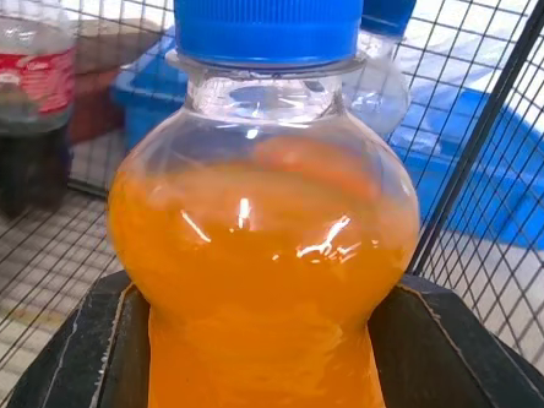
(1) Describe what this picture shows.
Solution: A clear bottle of orange liquid with a blue cap is held between dark gripper fingers, with wire mesh, another bottle of dark liquid and blue plastic containers behind it.
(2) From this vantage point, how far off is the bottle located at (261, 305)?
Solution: 0.074 m
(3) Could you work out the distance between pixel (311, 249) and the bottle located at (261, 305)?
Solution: 0.012 m
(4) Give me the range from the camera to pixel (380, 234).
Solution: 0.078 m
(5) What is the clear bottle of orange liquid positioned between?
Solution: It is between the two dark fingers of the gripper.
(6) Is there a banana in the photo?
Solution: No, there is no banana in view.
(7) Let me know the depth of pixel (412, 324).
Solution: 0.082 m
